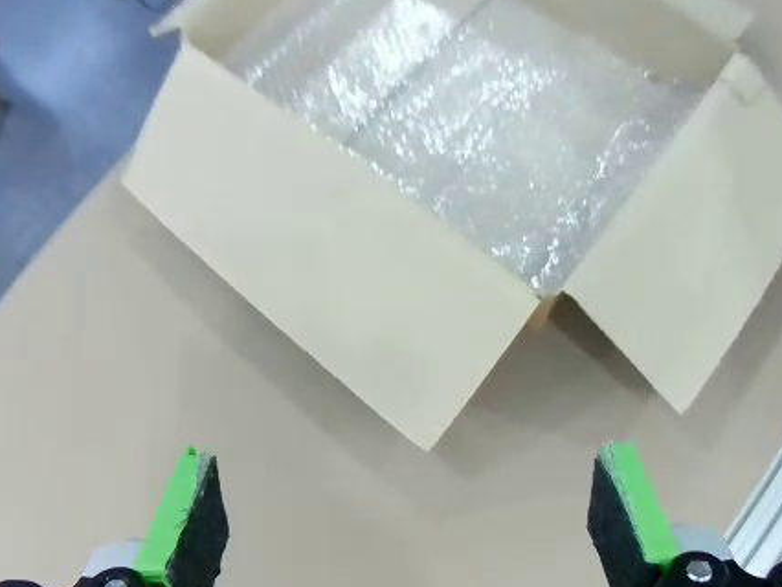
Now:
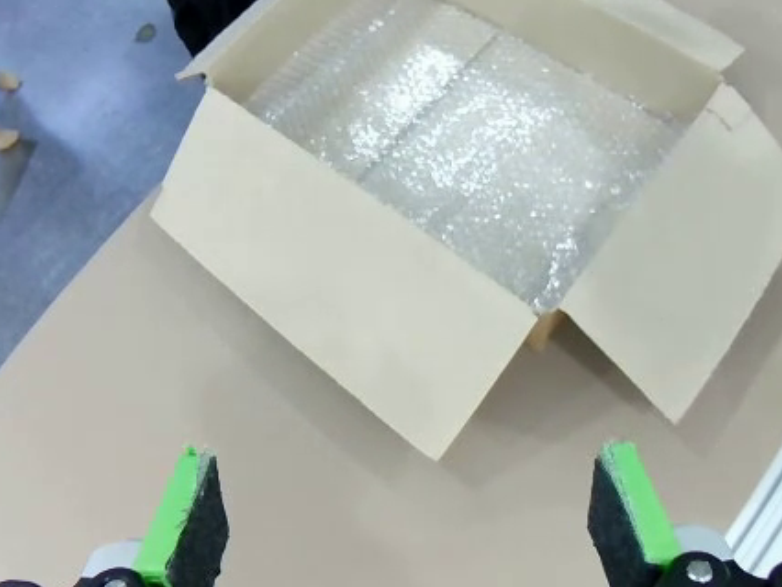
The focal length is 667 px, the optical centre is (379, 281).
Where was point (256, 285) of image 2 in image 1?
[233, 259]
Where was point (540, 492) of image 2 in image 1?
[536, 483]
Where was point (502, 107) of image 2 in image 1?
[498, 69]
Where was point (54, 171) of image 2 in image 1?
[29, 132]
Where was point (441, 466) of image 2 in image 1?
[433, 455]
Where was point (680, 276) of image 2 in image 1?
[690, 257]
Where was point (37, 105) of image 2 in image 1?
[13, 64]
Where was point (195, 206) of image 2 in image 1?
[168, 173]
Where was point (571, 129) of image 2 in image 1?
[572, 94]
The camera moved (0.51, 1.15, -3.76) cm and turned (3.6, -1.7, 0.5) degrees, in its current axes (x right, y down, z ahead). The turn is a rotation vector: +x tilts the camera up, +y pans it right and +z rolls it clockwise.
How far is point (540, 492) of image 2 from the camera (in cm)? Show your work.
In image 1: (536, 483)
Lens distortion: too large to triangulate
Depth by eye ≈ 47.6 cm
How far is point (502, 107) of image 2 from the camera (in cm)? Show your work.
In image 1: (498, 69)
Lens distortion: too large to triangulate
Depth by eye ≈ 59.7 cm
